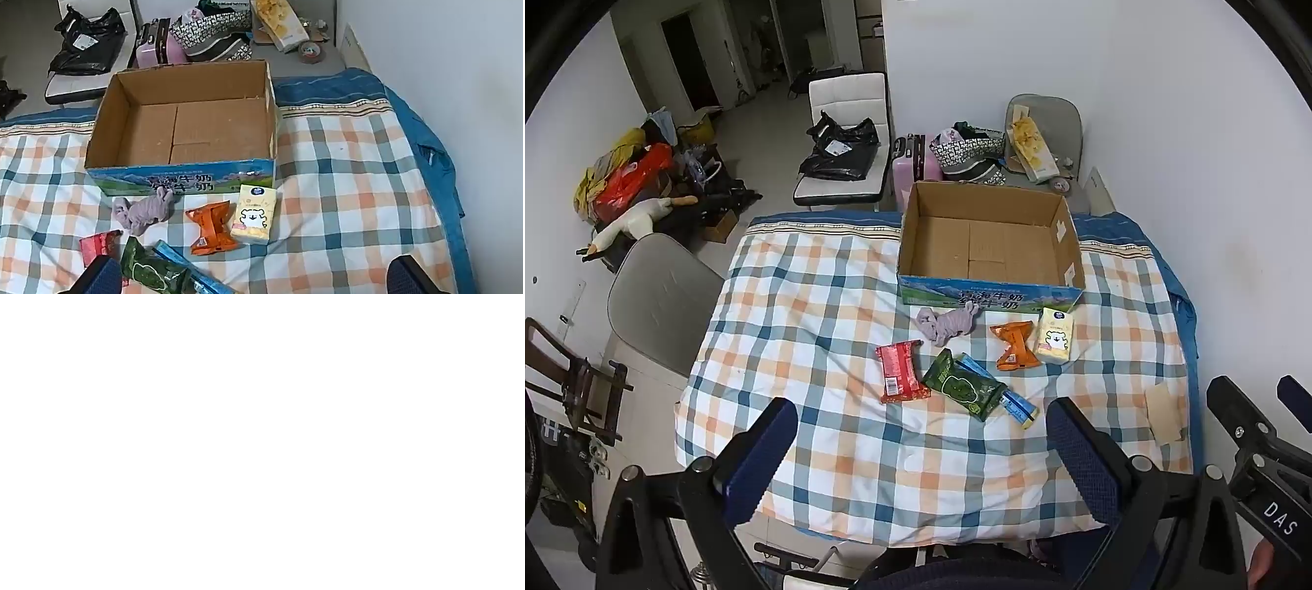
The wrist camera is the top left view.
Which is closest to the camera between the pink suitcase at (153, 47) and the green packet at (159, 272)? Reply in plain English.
The green packet is closer.
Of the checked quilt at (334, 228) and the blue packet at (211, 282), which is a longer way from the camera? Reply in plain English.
The checked quilt lies farther out.
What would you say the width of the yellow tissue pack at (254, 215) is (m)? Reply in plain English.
Around 0.078 metres, I'd say.
